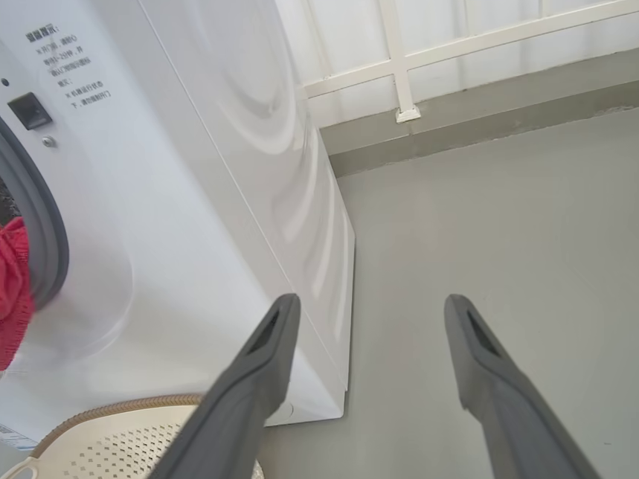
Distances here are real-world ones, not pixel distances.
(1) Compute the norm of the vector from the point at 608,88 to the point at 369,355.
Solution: From the point at 608,88 to the point at 369,355 it is 82.7 cm.
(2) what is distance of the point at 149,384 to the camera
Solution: In this image, the depth of the point at 149,384 is roughly 44.6 cm.
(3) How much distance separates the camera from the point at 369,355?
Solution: The point at 369,355 has a depth from the camera of 54.2 cm.
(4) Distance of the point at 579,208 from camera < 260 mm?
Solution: no
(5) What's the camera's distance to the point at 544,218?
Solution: In camera coordinates, the point at 544,218 has a depth of 62.7 cm.
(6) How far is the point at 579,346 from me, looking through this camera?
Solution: The distance from the camera to the point at 579,346 is 43.2 cm.
